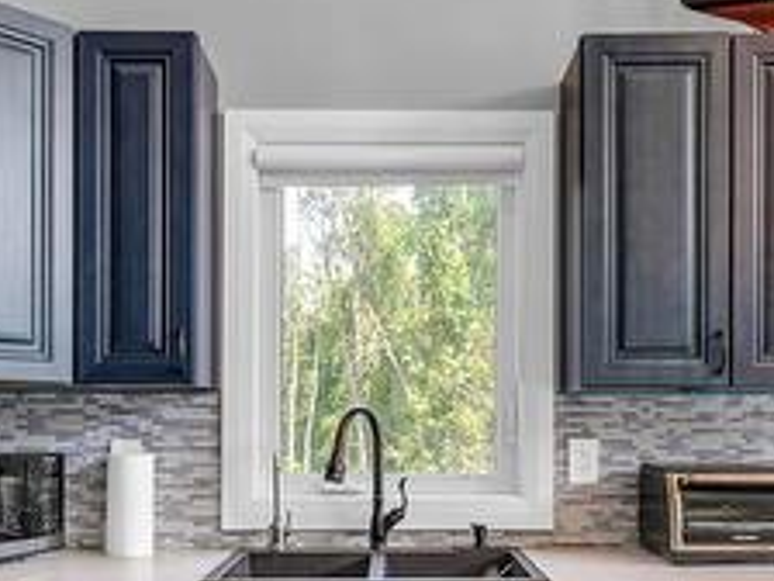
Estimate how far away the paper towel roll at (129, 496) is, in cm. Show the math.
Edge pixels: (131, 449), (129, 558)
Physical size ≈ 28.0 cm
Size in pixels = sqrt((131 - 129)^2 + (558 - 449)^2) = 109 px
Focal length ≈ 1070 px
Depth = focal length * physical size / size in pixels = 1070 * 28.0 / 109 = 274.9 cm
